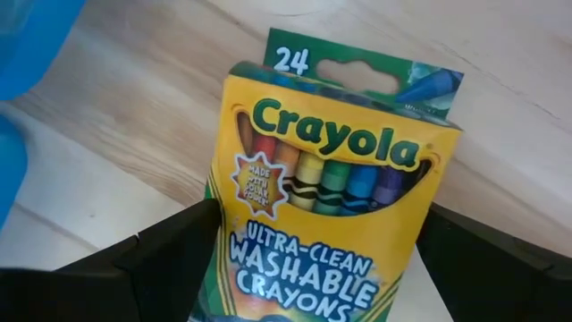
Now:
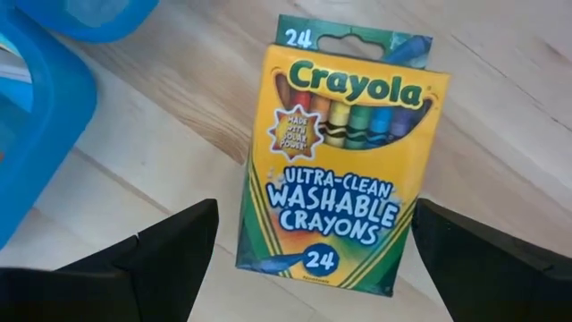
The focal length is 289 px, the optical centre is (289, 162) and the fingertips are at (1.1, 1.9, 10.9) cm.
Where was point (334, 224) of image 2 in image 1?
[297, 297]
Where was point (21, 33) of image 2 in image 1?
out of view
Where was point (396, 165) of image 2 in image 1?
[378, 238]
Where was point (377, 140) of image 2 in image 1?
[356, 207]
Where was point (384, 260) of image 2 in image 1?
out of view
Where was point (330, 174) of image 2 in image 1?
[294, 241]
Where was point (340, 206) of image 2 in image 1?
[305, 279]
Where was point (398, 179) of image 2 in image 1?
[379, 255]
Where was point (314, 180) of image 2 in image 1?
[274, 244]
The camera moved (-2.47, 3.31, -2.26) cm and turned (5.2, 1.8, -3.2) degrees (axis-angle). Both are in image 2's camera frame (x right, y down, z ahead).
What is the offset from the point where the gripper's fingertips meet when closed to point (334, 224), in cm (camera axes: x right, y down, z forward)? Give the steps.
Same point in image 1: (297, 297)
Lens distortion: small
Without the rotation = (297, 297) rotated by (-5.2, -1.8, 3.2) degrees = (279, 330)
Parallax in y = 330 − 224 = 106 px
Pixels from centre = 330 − 162 = 168 px
Depth = (focal length × move down − pixels from centre × move ahead) ÷ parallax = (289 × 3.31 − 168 × (-2.26)) ÷ 106 = (956.59 − (-379.68)) ÷ 106 = 1336.27 ÷ 106 = 12.6 cm
Right of the camera = (x − centre x) × depth ÷ focal length = (334 − 289) × 12.6 ÷ 289 = 2.0 cm
Down from the camera = (y − centre y) × depth ÷ focal length = (224 − 162) × 12.6 ÷ 289 = 2.7 cm
Offset = (right, down, depth) − fingertips = (2.0, 2.7, 12.6) − (1.1, 1.9, 10.9) = (0.9, 0.8, 1.7) cm
Would closing now pinch that exact spot? maybe
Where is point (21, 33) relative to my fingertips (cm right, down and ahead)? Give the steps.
Same point in image 1: out of view, so can't triangulate
Depth by eye ≈ 11.0 cm
Right of the camera = (x − centre x) × depth ÷ focal length = (21 − 289) × 11.0 ÷ 289 = -10.2 cm
Down from the camera = (y − centre y) × depth ÷ focal length = (33 − 162) × 11.0 ÷ 289 = -4.9 cm
Offset = (right, down, depth) − fingertips = (-10.2, -4.9, 11.0) − (1.1, 1.9, 10.9) = (-11.3, -6.8, 0.1) cm
Would closing now pinch that exact spot? no
